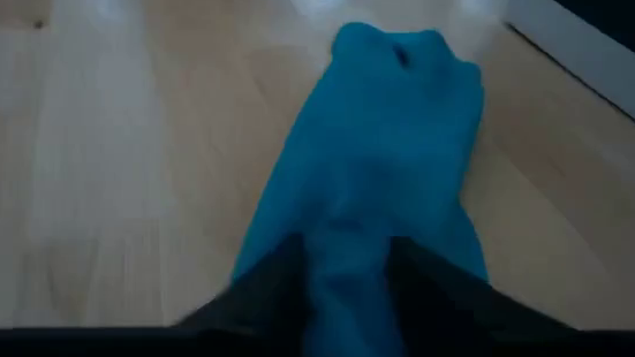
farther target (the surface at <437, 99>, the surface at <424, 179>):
surface at <437, 99>
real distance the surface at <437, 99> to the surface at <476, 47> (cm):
7
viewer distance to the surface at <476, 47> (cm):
20
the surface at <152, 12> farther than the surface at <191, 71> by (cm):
3
